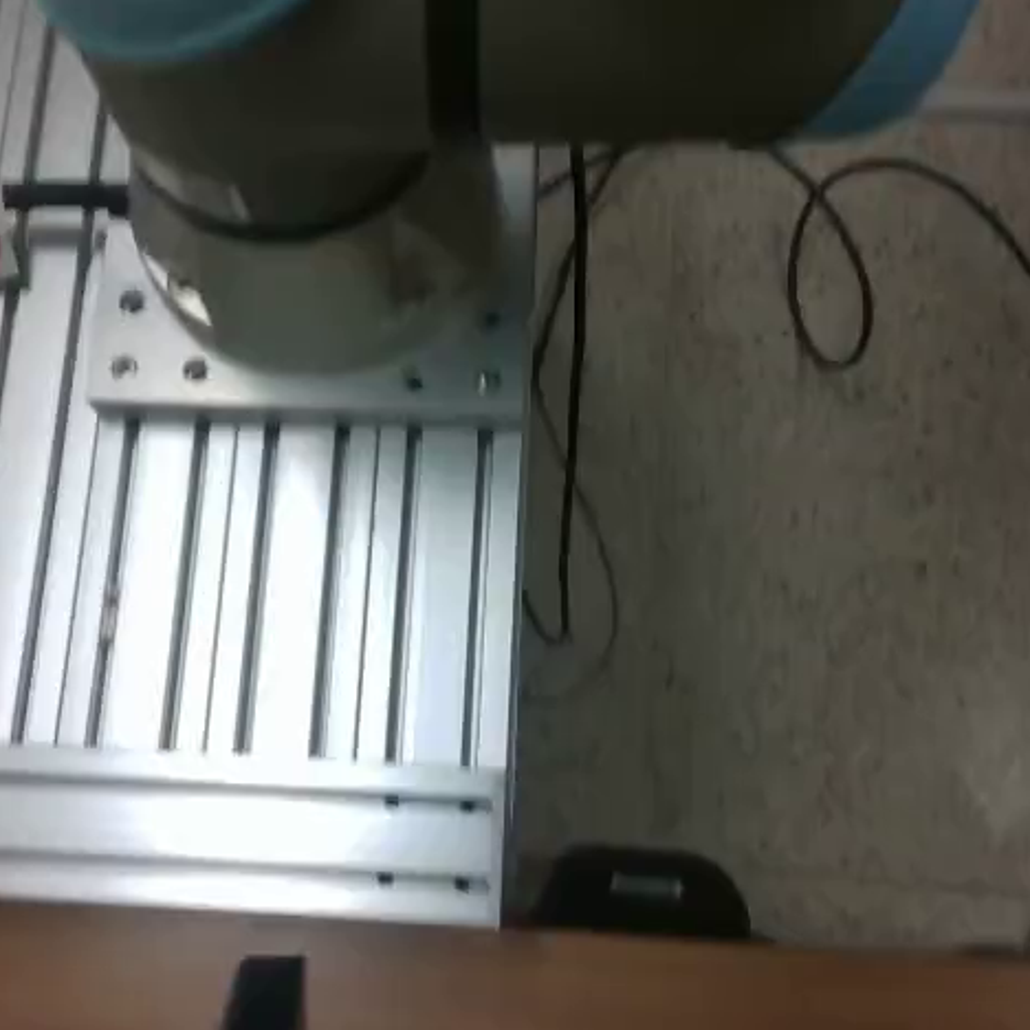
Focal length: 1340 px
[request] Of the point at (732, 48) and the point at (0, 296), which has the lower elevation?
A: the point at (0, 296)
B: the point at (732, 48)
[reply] A
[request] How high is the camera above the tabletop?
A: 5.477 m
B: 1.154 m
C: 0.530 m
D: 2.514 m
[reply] C
